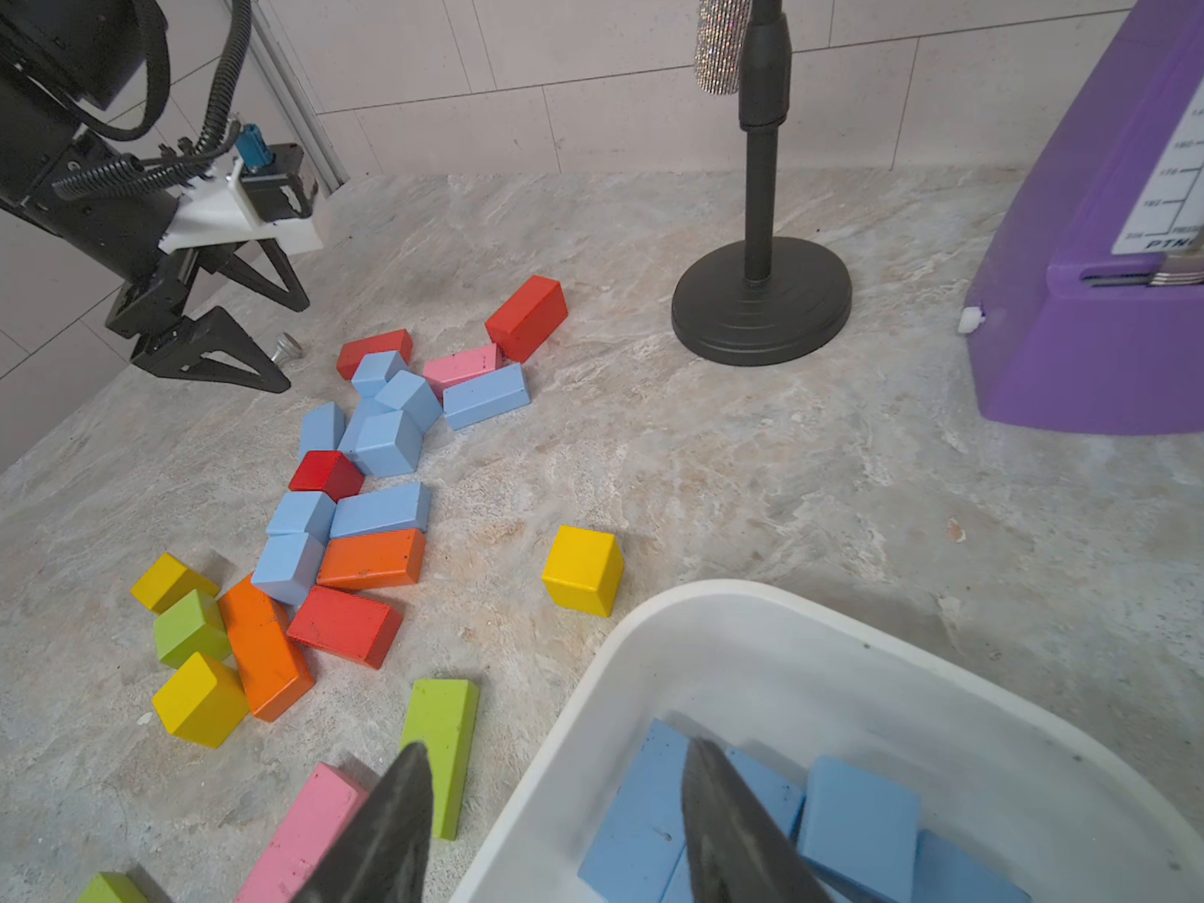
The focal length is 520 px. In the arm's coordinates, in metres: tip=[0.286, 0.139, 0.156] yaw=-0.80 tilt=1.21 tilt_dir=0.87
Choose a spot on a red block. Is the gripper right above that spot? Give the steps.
Red block: pixel (535, 308)
Where the gripper would land: (650, 863)
Error right in the image ~ -0.051 m
Error up in the image ~ 0.322 m
Image right, in the arm's axes = (cos(yaw), sin(yaw)) = (cos(-0.80), sin(-0.80)) = (0.697, -0.717)
Image up, in the arm's axes = (-sin(yaw), cos(yaw)) = (0.717, 0.697)
Move = error right * image right + error up * image up = -0.051 * (0.697, -0.717) + 0.322 * (0.717, 0.697) = (0.195, 0.261) m
Goal = tip + move = (0.286, 0.139) + (0.195, 0.261) = (0.481, 0.400) m
Distance to move = sqrt(0.195**2 + 0.261**2) = 0.326 m
Lined up (within 0.02 m)? 0.326 >= 0.02, so no
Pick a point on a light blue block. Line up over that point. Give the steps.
Light blue block: pixel (488, 395)
Where the gripper would land: (650, 863)
Error right in the image ~ -0.087 m
Error up in the image ~ 0.258 m
Image right, in the arm's axes = (cos(yaw), sin(yaw)) = (cos(-0.80), sin(-0.80)) = (0.697, -0.717)
Image up, in the arm's axes = (-sin(yaw), cos(yaw)) = (0.717, 0.697)
Move = error right * image right + error up * image up = -0.087 * (0.697, -0.717) + 0.258 * (0.717, 0.697) = (0.124, 0.242) m
Goal = tip + move = (0.286, 0.139) + (0.124, 0.242) = (0.410, 0.381) m
Distance to move = sqrt(0.124**2 + 0.242**2) = 0.272 m
Already lined up (within 0.02 m)? 0.272 >= 0.02, so no
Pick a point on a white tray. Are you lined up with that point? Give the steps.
White tray: pixel (751, 666)
Where the gripper would land: (650, 863)
Error right in the image ~ 0.048 m
Error up in the image ~ 0.062 m
Image right, in the arm's axes = (cos(yaw), sin(yaw)) = (cos(-0.80), sin(-0.80)) = (0.697, -0.717)
Image up, in the arm's axes = (-sin(yaw), cos(yaw)) = (0.717, 0.697)
Move = error right * image right + error up * image up = 0.048 * (0.697, -0.717) + 0.062 * (0.717, 0.697) = (0.078, 0.009) m
Goal = tip + move = (0.286, 0.139) + (0.078, 0.009) = (0.364, 0.148) m
Distance to move = sqrt(0.078**2 + 0.009**2) = 0.079 m
Lined up (within 0.02 m)? 0.079 >= 0.02, so no
